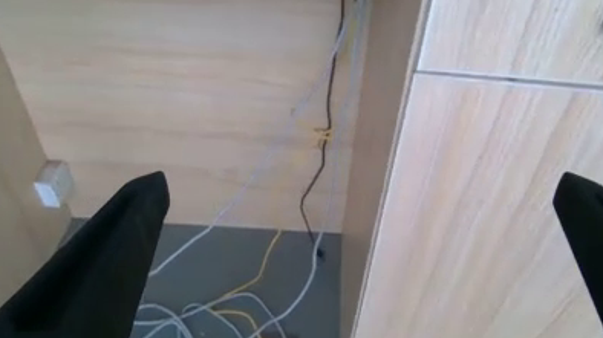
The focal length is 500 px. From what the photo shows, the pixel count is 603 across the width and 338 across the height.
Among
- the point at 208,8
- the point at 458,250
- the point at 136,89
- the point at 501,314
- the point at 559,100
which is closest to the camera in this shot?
the point at 559,100

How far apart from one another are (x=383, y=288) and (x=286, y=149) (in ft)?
1.743

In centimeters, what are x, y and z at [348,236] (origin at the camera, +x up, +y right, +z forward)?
(-15.0, 10.3, 110.4)

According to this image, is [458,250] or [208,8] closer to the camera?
[458,250]

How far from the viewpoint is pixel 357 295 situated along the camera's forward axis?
32.38 inches

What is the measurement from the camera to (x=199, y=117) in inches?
46.24

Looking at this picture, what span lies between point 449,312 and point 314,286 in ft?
1.657

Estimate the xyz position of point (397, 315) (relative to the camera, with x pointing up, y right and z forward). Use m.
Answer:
(-0.236, 0.153, 0.800)

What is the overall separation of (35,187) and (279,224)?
1.903 ft

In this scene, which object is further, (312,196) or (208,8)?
(312,196)

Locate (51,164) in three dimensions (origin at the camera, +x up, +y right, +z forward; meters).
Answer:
(0.005, -0.590, 1.274)

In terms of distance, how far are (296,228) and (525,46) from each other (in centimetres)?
96.3

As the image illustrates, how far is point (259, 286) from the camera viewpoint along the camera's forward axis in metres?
1.251

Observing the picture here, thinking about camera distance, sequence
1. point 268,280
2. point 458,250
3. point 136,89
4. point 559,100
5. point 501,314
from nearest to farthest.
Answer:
point 559,100 → point 458,250 → point 501,314 → point 136,89 → point 268,280

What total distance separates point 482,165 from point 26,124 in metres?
1.011

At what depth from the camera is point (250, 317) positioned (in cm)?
119.6

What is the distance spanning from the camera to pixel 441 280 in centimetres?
73.3

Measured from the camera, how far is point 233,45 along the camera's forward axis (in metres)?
1.054

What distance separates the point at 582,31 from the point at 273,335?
0.914 metres

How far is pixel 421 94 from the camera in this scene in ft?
1.742

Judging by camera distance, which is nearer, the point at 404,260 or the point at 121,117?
the point at 404,260

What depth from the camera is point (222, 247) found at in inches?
52.55

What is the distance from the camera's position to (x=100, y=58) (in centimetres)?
110.3
